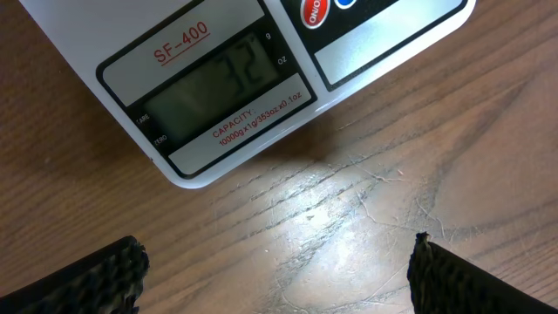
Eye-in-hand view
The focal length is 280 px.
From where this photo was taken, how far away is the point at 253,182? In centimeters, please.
The camera is separated from the point at 253,182 by 14.4 centimeters.
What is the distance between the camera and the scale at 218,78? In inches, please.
In this image, the depth of the scale at 218,78 is roughly 4.4 inches.
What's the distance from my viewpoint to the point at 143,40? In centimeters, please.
The range from the camera to the point at 143,40 is 10.4 centimeters.
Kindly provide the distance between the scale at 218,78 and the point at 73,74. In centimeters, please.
The 3D distance between the scale at 218,78 and the point at 73,74 comes to 6.9 centimeters.
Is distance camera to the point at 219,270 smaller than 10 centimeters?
no
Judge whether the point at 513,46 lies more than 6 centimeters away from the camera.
yes
